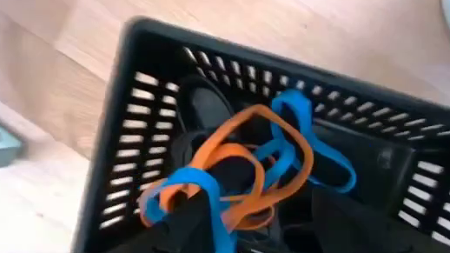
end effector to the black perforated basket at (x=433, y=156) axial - 30 millimeters
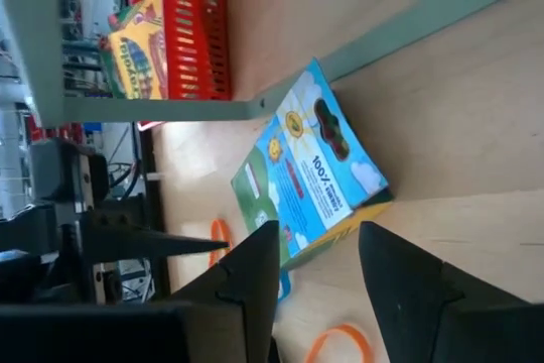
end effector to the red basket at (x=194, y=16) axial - 231 millimeters
